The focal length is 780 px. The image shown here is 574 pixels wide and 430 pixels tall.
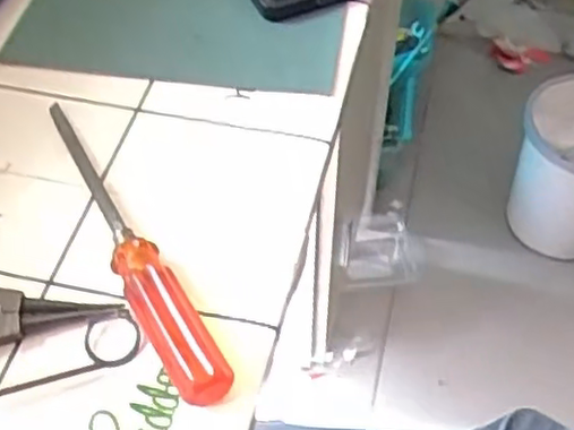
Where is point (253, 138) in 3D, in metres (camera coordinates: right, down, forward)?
(-0.018, -0.040, 0.404)

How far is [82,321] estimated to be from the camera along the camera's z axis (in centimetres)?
33.1

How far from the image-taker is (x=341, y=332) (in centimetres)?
112.6

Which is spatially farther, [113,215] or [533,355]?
[533,355]

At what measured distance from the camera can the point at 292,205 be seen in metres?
0.425

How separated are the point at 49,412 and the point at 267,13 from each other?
0.841 feet

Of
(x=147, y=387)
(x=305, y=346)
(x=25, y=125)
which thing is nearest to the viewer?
(x=147, y=387)

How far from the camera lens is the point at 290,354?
3.556ft

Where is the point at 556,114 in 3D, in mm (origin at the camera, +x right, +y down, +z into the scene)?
(417, -155, 1194)

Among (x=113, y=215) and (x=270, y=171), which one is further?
(x=270, y=171)

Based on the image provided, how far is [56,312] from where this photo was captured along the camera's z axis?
331 millimetres

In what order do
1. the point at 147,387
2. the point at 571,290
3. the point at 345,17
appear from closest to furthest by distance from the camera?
1. the point at 147,387
2. the point at 345,17
3. the point at 571,290

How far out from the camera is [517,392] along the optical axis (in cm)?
113.2

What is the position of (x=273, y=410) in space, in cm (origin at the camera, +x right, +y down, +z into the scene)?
(-1.9, 27.4, 109.3)

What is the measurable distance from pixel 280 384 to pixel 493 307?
35.6 cm

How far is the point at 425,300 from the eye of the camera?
117.8 centimetres

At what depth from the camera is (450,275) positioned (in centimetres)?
120.7

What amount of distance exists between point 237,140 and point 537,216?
876 mm

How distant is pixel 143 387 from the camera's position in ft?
1.031

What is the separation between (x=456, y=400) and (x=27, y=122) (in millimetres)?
871

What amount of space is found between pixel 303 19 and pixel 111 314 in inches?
8.96

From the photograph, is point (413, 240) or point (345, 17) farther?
point (413, 240)

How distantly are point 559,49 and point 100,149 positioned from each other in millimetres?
1326
